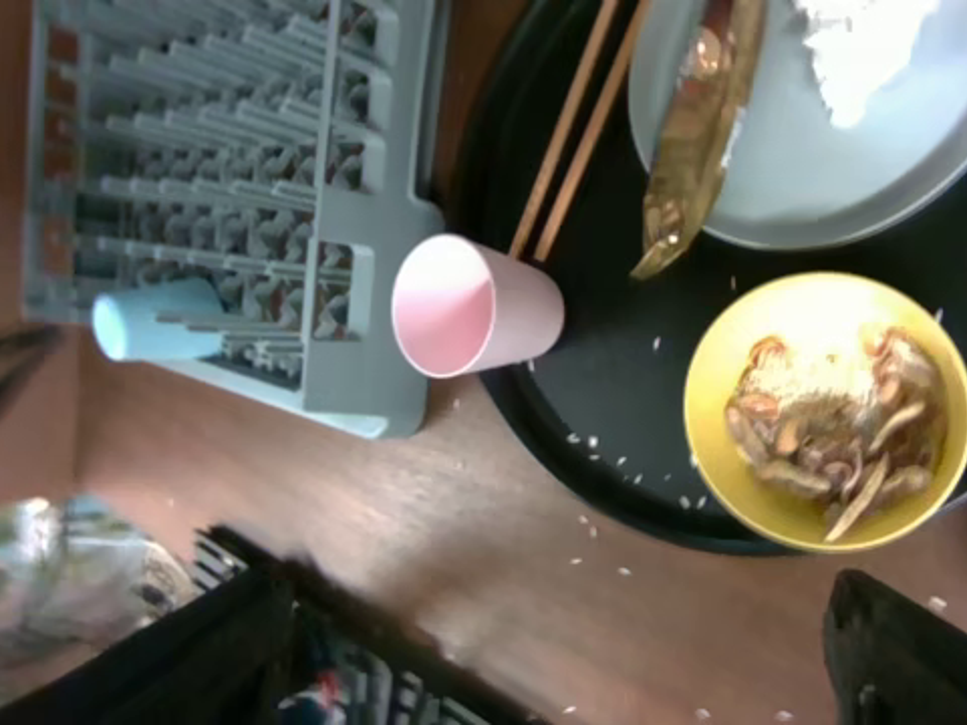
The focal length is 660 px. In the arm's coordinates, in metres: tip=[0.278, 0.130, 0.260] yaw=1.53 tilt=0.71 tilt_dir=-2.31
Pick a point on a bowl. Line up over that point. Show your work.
Bowl: at (812, 309)
Spot straight below the gripper: (850, 443)
Error right in the image ≈ -0.018 m
Error up in the image ≈ 0.062 m
Image right, in the arm's axes = (cos(yaw), sin(yaw)) = (cos(1.53), sin(1.53)) = (0.041, 0.999)
Image up, in the arm's axes = (-sin(yaw), cos(yaw)) = (-0.999, 0.041)
Move = error right * image right + error up * image up = -0.018 * (0.041, 0.999) + 0.062 * (-0.999, 0.041) = (-0.063, -0.015) m
Goal = tip + move = (0.278, 0.130) + (-0.063, -0.015) = (0.215, 0.115) m
Length of the move = sqrt((-0.063)^2 + (-0.015)^2) = 0.065 m
Lined up already (within 0.02 m)? 0.065 >= 0.02, so no
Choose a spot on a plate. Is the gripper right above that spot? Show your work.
Plate: at (826, 182)
Spot straight below the gripper: (850, 443)
Error right in the image ≈ -0.013 m
Error up in the image ≈ 0.125 m
Image right, in the arm's axes = (cos(yaw), sin(yaw)) = (cos(1.53), sin(1.53)) = (0.041, 0.999)
Image up, in the arm's axes = (-sin(yaw), cos(yaw)) = (-0.999, 0.041)
Move = error right * image right + error up * image up = -0.013 * (0.041, 0.999) + 0.125 * (-0.999, 0.041) = (-0.125, -0.008) m
Goal = tip + move = (0.278, 0.130) + (-0.125, -0.008) = (0.153, 0.122) m
Length of the move = sqrt((-0.125)^2 + (-0.008)^2) = 0.125 m
Lined up (within 0.02 m)? 0.125 >= 0.02, so no
